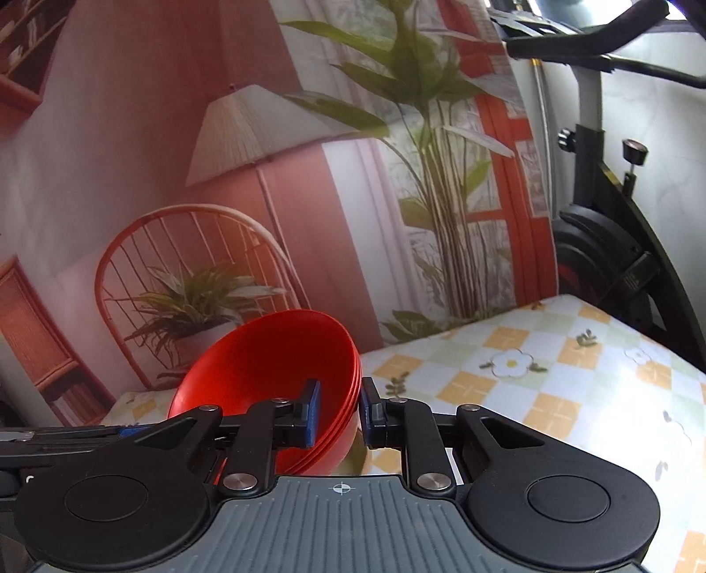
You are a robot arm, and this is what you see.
ok so the spot at pixel <401, 255> and the spot at pixel <171, 525>, which one is further away from the camera in this shot
Tell me briefly.
=> Looks like the spot at pixel <401, 255>.
Along the viewing direction, how far away is the spot at pixel <363, 168> (centimetres)? Answer in a sentence.
=> That's 50.6 cm.
Distance between the spot at pixel <127, 62> and the spot at pixel <401, 255> please
Answer in centimetres. Answer in a sentence.
=> It's about 61.6 cm.
Measure how far the spot at pixel <363, 168> and the spot at pixel <171, 525> are from each other. Answer in centimetres. Tell me briefly.
=> roughly 54.0 cm
I'd like to know how much farther the spot at pixel <127, 62> is than the spot at pixel <494, 432> from where the camera is. Answer in centimetres. Tell me briefly.
=> Close to 27.7 cm.
How far away from the viewer does the spot at pixel <199, 107> sit (centimetres)? Tell me briefly.
=> Looks like 41.9 cm.
What's the 3D distance the spot at pixel <494, 432> to the spot at pixel <262, 299> (centimetres)? Tell me briefly.
=> roughly 55.2 cm
Need depth of the spot at pixel <262, 299> from the camera. Answer in centimetres. Answer in a sentence.
=> I'd say 59.8 cm.
